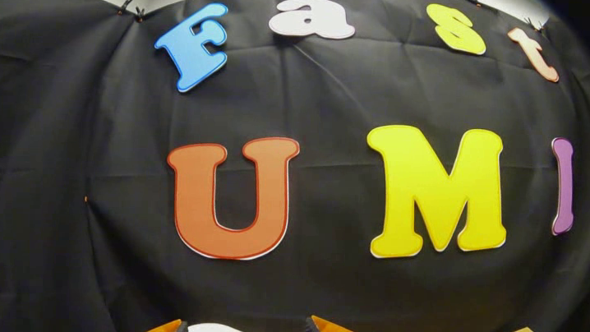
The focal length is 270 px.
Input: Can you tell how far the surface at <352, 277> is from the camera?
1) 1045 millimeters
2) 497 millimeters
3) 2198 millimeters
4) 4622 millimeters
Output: 2) 497 millimeters
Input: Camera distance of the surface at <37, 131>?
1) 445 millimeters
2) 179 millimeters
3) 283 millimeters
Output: 1) 445 millimeters
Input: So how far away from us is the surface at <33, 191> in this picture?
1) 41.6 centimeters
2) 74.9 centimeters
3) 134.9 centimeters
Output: 1) 41.6 centimeters
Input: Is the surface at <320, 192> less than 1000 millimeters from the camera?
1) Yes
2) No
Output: 1) Yes
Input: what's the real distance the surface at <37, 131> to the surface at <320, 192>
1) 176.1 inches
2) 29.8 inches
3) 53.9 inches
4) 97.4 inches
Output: 2) 29.8 inches
